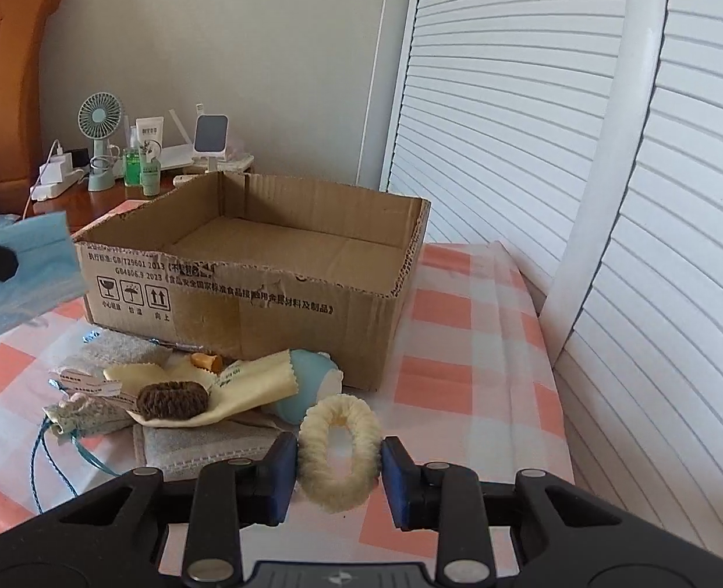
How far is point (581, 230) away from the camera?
379mm

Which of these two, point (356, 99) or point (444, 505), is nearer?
point (444, 505)

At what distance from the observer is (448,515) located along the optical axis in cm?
7.1

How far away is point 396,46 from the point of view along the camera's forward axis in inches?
37.38

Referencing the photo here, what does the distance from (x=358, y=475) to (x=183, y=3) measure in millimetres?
1097

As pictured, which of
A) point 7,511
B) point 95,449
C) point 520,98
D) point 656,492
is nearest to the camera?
point 7,511

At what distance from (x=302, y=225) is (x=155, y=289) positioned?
0.25 meters

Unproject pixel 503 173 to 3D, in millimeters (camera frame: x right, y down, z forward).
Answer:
(204, -176, 585)

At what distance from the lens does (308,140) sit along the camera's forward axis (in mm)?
1058

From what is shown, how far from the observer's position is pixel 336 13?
2.957 ft

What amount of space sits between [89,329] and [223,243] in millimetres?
176

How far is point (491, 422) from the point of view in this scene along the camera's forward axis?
0.28 metres

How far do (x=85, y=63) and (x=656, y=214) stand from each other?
115.2cm

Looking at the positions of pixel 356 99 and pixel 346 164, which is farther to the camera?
pixel 346 164

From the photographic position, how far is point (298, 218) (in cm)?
50.4

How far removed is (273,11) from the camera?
34.24 inches

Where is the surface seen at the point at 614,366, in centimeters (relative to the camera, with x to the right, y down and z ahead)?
(22.6, 5.8, 33.5)
